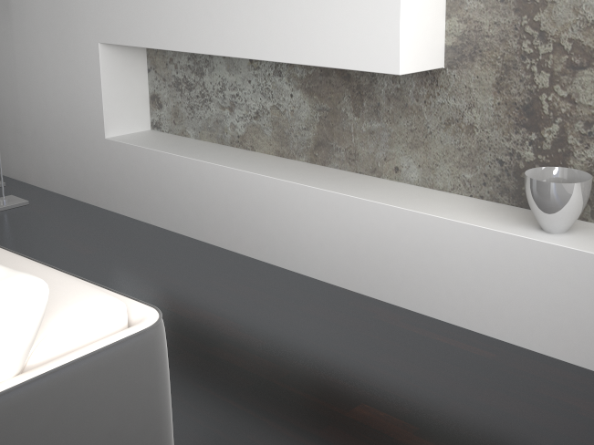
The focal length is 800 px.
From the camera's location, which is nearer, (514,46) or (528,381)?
(528,381)

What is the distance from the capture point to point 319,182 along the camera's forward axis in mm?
3261

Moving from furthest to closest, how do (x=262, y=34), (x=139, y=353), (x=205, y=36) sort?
1. (x=205, y=36)
2. (x=262, y=34)
3. (x=139, y=353)

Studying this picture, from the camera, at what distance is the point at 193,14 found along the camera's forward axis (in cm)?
345

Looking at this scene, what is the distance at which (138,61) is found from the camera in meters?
4.18

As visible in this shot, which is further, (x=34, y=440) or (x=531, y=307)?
(x=531, y=307)

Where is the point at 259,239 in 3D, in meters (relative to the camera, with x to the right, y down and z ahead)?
(-0.16, 0.07, 3.50)

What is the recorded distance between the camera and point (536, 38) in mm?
2675

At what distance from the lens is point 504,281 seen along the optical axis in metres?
2.68

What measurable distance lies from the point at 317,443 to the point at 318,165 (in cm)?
156

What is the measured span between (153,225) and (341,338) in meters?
1.53

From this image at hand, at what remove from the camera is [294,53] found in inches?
122

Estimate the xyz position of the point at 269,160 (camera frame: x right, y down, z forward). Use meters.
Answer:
(-0.12, -0.28, 3.63)

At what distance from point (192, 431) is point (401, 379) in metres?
0.66

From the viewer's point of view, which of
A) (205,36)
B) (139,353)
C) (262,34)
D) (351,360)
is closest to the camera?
(139,353)

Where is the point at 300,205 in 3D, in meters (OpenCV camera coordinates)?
(0.02, -0.07, 3.27)

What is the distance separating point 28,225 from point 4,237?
0.59ft

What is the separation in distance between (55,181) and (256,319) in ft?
6.92

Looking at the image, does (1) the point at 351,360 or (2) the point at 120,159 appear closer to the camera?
(1) the point at 351,360

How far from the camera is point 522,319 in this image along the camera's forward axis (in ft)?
8.76

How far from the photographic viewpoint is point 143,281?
3.34 m

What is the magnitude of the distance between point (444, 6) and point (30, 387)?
2165mm

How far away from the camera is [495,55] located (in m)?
2.80
